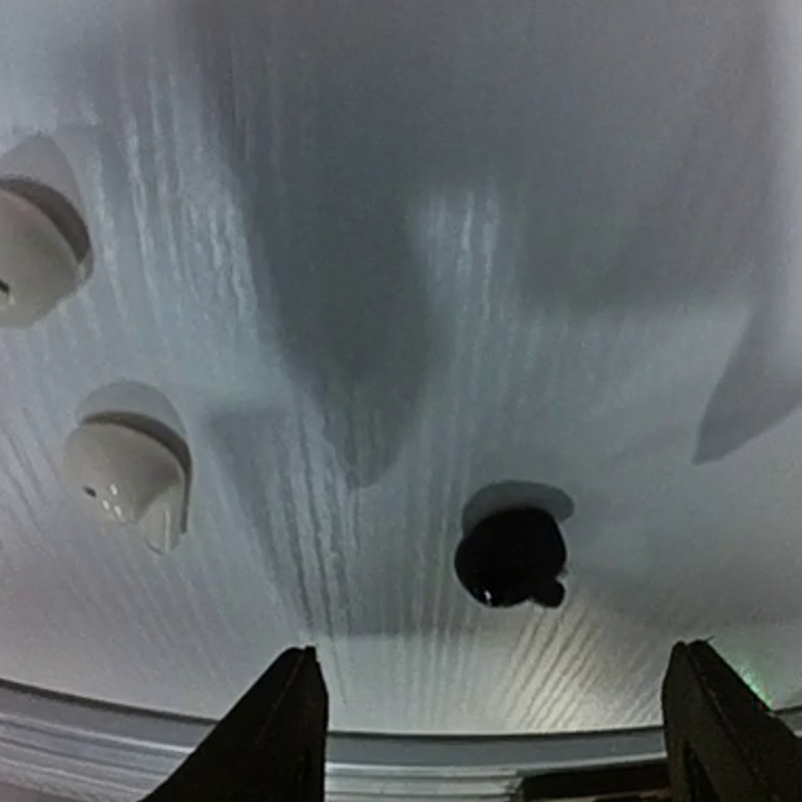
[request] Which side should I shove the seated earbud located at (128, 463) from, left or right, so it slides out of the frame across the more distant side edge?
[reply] left
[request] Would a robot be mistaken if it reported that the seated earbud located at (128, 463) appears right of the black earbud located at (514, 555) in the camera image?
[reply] yes
